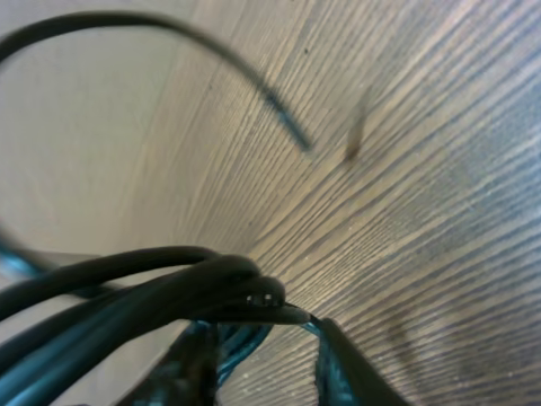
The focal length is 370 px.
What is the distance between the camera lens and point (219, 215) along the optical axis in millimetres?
351

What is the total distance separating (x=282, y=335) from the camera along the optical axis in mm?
243

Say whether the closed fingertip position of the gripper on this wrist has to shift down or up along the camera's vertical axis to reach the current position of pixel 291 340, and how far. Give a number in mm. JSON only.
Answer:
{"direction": "down", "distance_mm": 54}

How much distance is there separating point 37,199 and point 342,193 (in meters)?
0.70

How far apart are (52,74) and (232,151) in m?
0.36

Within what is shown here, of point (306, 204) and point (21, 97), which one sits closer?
point (306, 204)

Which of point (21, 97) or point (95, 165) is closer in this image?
point (21, 97)

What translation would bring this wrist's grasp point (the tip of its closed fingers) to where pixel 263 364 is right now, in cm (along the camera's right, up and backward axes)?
(-0.6, -8.0, -16.4)

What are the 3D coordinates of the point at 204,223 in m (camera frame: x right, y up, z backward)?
(-0.068, -0.022, -0.380)

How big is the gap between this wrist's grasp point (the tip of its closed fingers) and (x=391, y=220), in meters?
0.10

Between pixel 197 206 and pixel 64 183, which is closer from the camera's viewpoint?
pixel 197 206

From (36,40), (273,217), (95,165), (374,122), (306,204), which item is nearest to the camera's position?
(374,122)

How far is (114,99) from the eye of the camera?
57.9cm

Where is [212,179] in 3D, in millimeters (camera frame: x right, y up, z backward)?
(-59, 24, -374)

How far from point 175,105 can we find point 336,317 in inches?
16.29

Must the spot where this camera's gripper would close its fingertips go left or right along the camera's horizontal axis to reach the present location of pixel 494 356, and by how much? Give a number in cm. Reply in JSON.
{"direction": "right", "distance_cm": 8.1}

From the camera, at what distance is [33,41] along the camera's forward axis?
18.98 inches

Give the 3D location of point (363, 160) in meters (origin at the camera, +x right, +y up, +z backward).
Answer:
(0.050, 0.023, -0.197)

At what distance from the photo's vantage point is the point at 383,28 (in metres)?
0.19

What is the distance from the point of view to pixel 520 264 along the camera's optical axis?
0.418ft

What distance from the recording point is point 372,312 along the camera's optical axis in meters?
0.18

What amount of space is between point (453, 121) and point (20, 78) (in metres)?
0.58

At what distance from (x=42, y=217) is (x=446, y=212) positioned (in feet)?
2.65

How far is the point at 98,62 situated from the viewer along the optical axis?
20.70 inches

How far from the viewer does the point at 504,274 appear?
0.431ft

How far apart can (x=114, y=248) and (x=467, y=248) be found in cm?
81.0

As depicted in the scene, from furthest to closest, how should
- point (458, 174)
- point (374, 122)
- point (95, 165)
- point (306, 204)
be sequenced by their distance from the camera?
1. point (95, 165)
2. point (306, 204)
3. point (374, 122)
4. point (458, 174)
